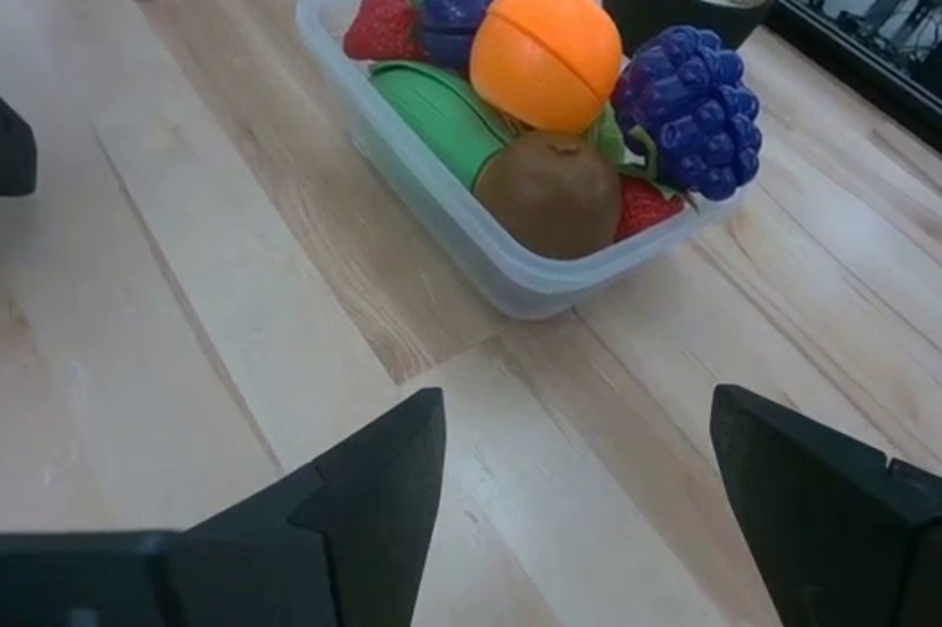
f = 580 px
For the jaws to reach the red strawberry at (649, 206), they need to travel thirty-four millimetres to the right, seventeen millimetres up and one hundred thirteen millimetres forward.
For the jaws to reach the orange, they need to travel three millimetres to the left, sixty-nine millimetres up and one hundred nine millimetres forward.
